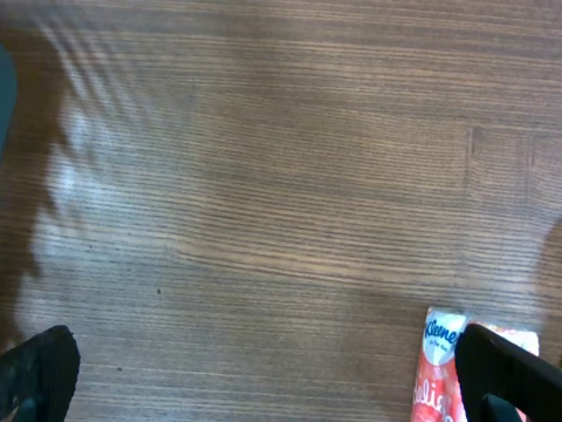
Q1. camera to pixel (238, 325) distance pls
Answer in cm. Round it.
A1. 20 centimeters

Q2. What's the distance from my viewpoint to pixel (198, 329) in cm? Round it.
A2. 20 centimeters

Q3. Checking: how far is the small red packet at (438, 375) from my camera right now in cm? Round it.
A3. 18 centimeters

